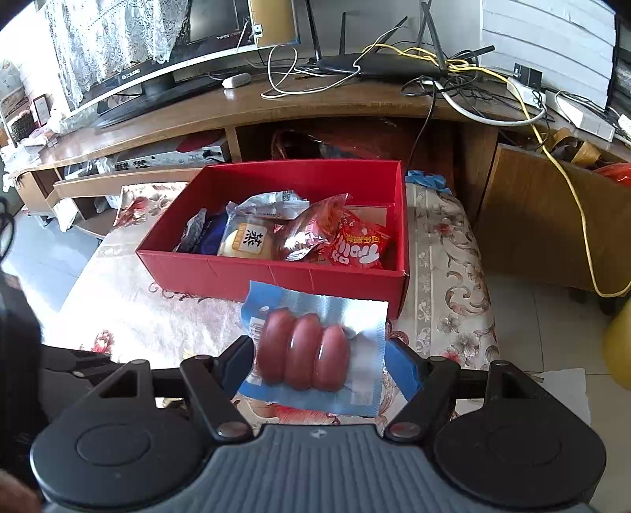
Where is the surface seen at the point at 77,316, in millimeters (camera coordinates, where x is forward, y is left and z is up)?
(308, 341, -59)

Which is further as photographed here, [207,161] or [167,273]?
[207,161]

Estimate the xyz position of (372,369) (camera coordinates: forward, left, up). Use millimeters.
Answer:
(134, -26, -45)

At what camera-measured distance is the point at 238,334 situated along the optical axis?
0.28 meters

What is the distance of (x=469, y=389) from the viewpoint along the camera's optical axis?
80 mm

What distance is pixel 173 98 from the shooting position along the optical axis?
0.51 meters

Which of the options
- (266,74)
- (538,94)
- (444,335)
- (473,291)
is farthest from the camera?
(266,74)

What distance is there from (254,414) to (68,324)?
0.31 metres

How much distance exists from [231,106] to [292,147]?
0.420ft

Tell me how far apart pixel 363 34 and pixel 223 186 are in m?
0.53

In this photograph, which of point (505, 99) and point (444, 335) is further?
point (505, 99)

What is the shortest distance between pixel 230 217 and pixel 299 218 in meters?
0.08

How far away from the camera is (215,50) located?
1.509ft

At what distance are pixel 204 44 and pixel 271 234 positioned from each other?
51.2 cm

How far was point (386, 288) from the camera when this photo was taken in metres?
0.24

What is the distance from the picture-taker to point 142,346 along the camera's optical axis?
0.910ft

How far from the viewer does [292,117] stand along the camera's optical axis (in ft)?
1.22

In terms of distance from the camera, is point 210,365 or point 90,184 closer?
point 210,365

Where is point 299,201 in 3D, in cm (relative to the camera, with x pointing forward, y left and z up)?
(28.3, 1.9, 7.2)

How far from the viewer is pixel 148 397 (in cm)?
6.2

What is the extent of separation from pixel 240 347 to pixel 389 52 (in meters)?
0.62

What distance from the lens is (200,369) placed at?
8.3 cm

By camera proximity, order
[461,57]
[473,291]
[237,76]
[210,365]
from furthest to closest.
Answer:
[237,76] → [461,57] → [473,291] → [210,365]
